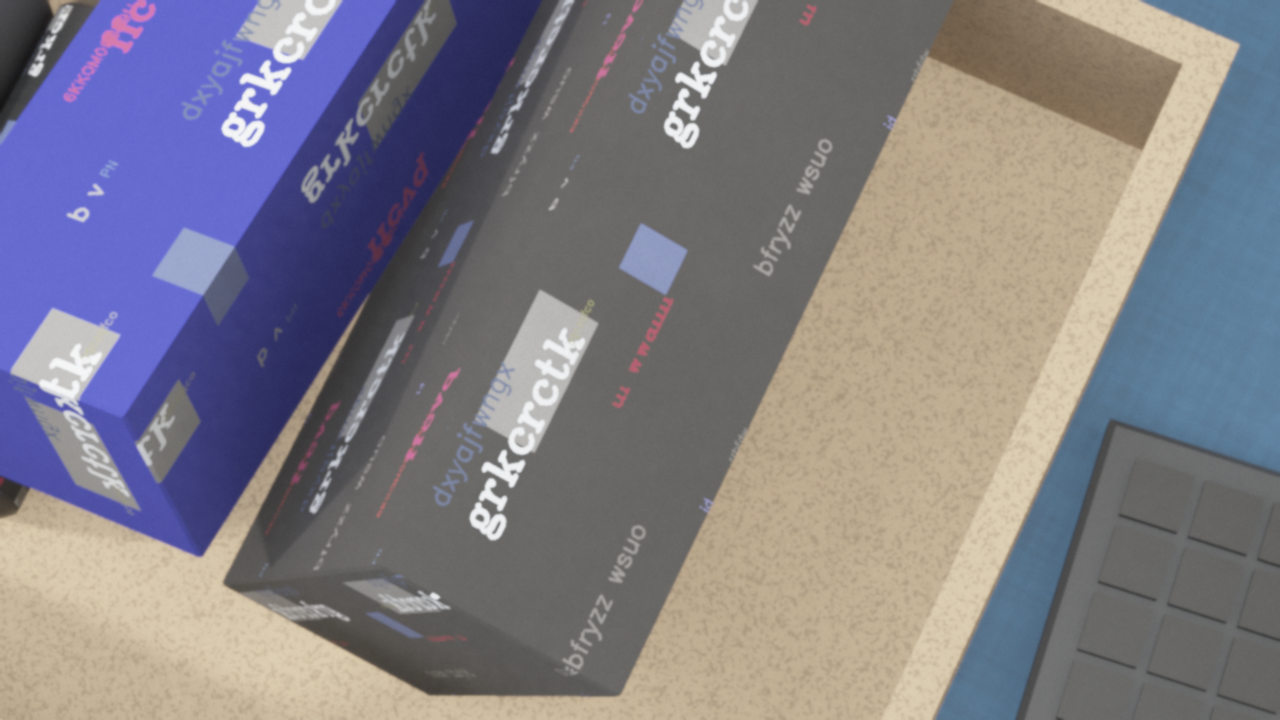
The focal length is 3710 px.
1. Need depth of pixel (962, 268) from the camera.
101.0 cm
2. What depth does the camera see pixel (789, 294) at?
86.5 cm
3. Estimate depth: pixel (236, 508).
99.4 cm
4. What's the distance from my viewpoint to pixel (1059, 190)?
101.5 cm
